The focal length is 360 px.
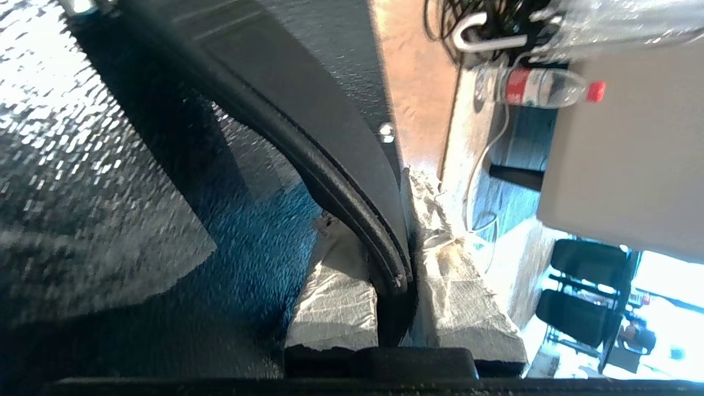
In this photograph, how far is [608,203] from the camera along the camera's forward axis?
0.638 metres

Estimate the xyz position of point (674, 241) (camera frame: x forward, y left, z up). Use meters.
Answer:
(0.588, -0.551, -0.072)

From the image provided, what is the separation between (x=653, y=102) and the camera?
596mm

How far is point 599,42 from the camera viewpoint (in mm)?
484

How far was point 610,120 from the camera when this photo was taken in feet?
2.072

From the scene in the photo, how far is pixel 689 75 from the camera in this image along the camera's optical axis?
56.6cm

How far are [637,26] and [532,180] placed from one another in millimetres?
346

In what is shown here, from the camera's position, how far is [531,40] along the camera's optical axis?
526 millimetres

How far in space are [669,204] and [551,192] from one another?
0.179 metres

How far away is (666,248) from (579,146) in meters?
0.225

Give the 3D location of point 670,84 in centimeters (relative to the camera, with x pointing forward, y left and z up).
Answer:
(58.0, -53.7, 19.1)

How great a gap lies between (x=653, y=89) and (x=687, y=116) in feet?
0.223

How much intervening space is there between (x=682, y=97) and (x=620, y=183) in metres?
0.164

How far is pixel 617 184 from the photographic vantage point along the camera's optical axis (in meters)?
0.630

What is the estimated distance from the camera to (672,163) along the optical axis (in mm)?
587

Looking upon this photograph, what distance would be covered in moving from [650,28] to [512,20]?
0.605ft

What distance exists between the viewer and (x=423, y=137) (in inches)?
23.11

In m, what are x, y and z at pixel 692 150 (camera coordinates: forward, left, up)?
(0.574, -0.566, 0.080)
